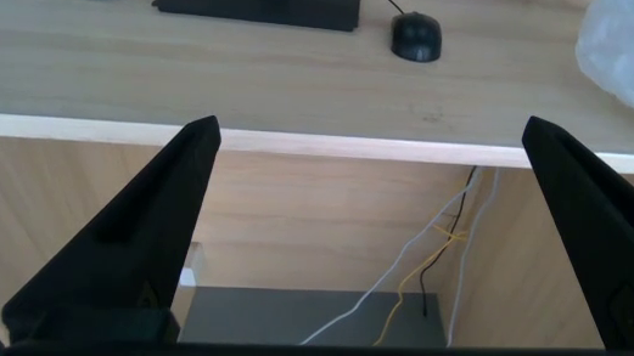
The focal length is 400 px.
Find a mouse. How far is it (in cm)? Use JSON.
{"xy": [416, 35], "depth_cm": 38.6}
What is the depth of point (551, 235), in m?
0.657
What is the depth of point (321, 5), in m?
0.467
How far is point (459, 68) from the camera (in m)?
0.380
